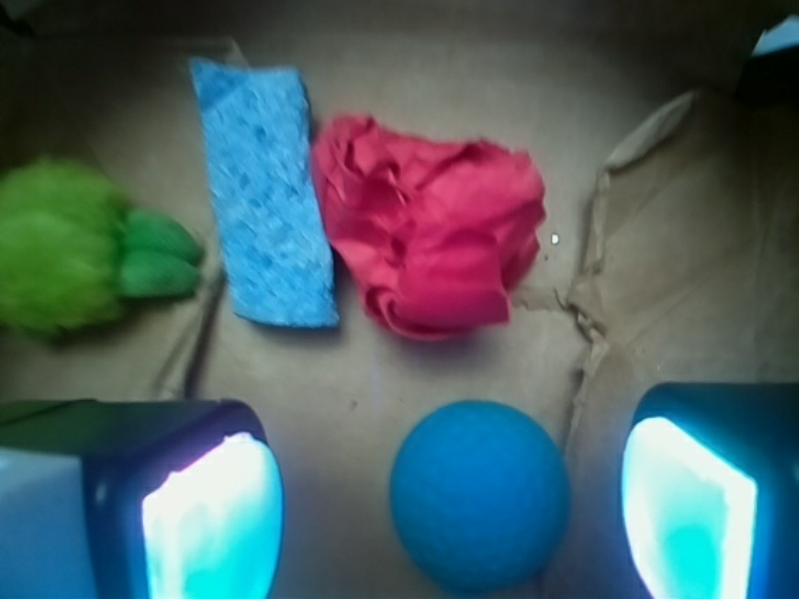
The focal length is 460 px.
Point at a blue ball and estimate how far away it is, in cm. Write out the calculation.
Pixel: (481, 486)
Edges: (391, 497), (568, 497)
Apparent size = 568 − 391 = 177 px
Real size ≈ 3.7 cm
Depth = focal length × real size / apparent size = 460 × 3.7 / 177 = 9.6 cm
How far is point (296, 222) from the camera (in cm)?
11.1
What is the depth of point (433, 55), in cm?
14.1
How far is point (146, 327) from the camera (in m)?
0.12
